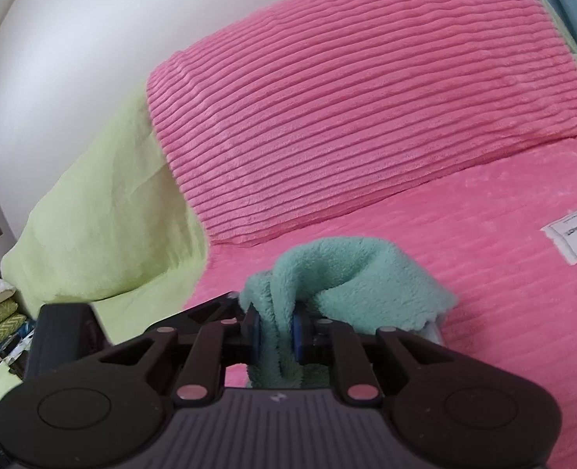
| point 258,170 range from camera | 0.471 m. |
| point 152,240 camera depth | 0.631 m. |
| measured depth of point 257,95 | 0.430 m. |
